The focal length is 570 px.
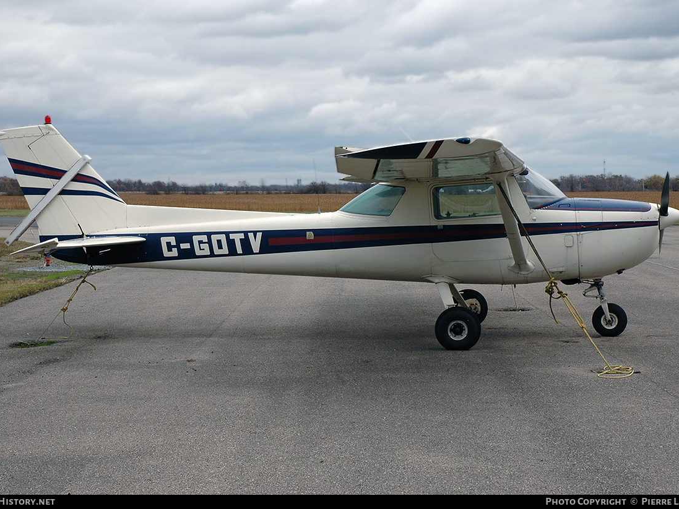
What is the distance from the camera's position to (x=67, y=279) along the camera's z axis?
13018 millimetres

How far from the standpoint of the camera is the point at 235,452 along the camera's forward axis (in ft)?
13.3

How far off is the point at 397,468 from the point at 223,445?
1.30 m

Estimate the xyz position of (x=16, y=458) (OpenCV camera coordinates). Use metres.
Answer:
(-2.24, 1.42, 4.03)

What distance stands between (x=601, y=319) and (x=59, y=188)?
7394 mm

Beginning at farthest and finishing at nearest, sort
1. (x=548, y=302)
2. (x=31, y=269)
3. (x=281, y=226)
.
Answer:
1. (x=31, y=269)
2. (x=548, y=302)
3. (x=281, y=226)

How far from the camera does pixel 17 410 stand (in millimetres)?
5032

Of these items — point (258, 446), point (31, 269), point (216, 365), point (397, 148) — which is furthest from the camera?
point (31, 269)

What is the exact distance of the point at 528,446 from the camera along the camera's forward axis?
13.2 feet

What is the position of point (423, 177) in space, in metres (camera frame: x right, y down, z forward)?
(1.01, -0.93, 6.85)

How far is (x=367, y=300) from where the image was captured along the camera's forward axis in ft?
34.8

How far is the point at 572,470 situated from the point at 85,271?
13711mm

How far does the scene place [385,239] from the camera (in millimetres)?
7362

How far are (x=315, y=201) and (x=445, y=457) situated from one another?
4802 cm

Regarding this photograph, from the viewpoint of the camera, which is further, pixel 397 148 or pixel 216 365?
pixel 216 365

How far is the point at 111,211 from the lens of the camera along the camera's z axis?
8.01 meters

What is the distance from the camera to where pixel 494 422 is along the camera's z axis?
4.53 m

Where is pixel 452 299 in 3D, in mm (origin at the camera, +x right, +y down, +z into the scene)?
(1411, 554, 7128)

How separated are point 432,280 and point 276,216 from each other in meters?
2.29

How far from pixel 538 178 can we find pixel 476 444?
4.31 meters

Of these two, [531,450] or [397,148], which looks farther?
[397,148]

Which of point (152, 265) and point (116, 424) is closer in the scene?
point (116, 424)

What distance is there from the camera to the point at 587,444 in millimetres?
4043
